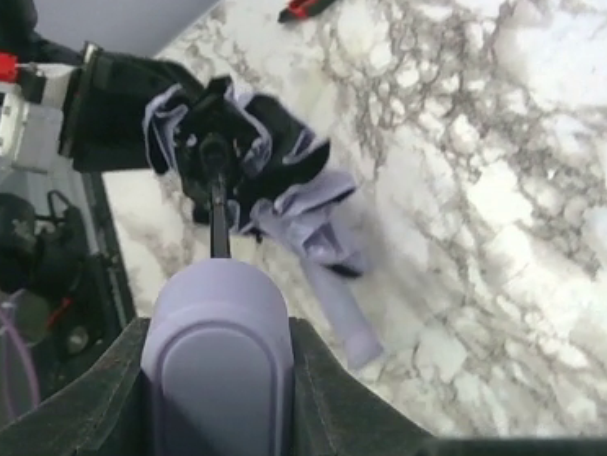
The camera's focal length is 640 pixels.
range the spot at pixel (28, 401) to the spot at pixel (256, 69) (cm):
45.3
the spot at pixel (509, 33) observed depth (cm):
57.7
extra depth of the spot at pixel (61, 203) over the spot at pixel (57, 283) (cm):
11.3
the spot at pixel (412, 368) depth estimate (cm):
49.6
